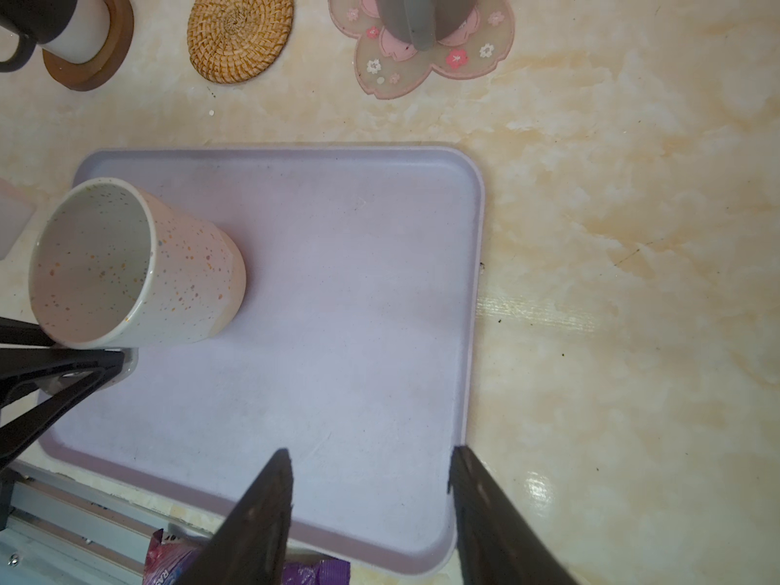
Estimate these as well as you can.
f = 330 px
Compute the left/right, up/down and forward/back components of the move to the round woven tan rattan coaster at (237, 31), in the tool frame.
left 11.6 cm, then up 14.1 cm, then forward 29.5 cm
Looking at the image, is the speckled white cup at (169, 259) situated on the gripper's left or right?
left
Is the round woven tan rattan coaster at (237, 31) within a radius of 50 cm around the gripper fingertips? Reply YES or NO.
YES
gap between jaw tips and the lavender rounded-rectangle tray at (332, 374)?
15.6 cm
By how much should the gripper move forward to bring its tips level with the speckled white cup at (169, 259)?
10.5 cm
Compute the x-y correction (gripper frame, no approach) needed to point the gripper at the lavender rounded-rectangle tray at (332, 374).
left 2.7 cm, then down 8.3 cm
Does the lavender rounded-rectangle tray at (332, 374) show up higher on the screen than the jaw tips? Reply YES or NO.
YES
